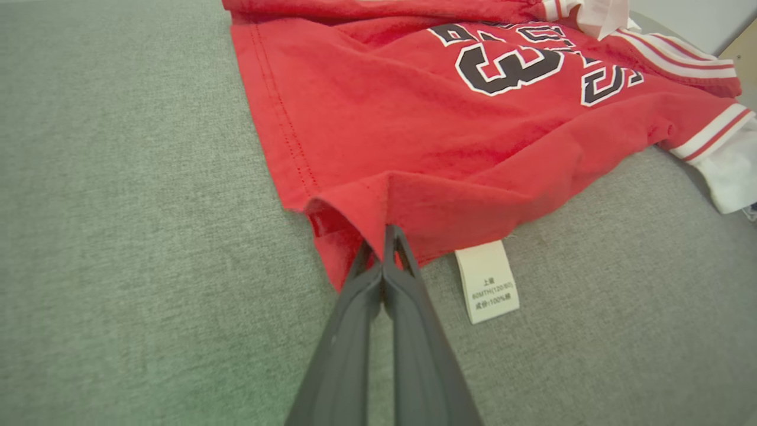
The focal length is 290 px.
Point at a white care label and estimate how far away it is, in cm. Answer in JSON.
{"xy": [488, 281], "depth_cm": 12.1}
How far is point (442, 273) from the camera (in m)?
0.125
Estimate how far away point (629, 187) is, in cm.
17.3
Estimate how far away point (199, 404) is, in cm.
9.0
